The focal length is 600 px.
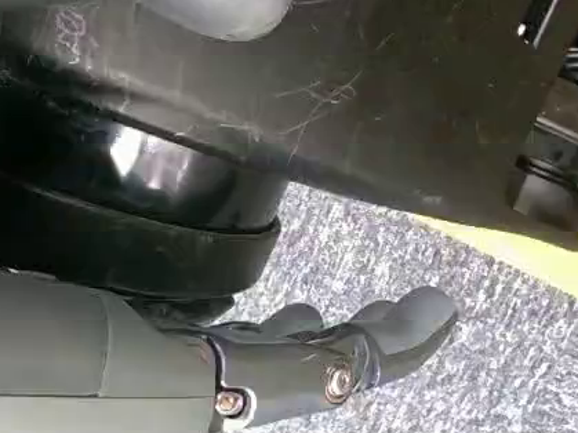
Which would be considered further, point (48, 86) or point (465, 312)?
point (465, 312)

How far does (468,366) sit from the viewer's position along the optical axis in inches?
19.88

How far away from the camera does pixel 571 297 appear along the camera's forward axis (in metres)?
0.468

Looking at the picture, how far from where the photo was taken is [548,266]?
0.477 metres

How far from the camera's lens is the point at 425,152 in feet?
0.388

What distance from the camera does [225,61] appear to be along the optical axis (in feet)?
0.298

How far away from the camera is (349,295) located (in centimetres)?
55.4

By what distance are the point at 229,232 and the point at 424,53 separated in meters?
0.050

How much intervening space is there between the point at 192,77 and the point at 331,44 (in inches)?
0.98

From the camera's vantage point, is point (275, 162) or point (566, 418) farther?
point (566, 418)

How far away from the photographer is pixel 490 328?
1.630 ft

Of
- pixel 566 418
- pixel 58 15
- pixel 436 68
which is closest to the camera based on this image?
pixel 58 15

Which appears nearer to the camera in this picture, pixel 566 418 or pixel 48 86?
pixel 48 86

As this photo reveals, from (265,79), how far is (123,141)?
26 millimetres

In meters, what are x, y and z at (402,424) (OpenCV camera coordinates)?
(0.099, 0.181, 0.529)

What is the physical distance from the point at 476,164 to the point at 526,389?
1.359 ft

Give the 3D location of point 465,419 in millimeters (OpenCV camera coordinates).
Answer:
(148, 170, 505)

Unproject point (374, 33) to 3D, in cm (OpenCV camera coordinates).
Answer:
(1.5, -3.2, 10.2)

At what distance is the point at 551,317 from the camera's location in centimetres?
47.5

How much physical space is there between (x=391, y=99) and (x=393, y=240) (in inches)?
17.21

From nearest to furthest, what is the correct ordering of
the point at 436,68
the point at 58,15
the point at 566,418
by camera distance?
the point at 58,15
the point at 436,68
the point at 566,418

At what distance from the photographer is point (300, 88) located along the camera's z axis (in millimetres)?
99

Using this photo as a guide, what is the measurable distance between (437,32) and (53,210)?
7.6cm
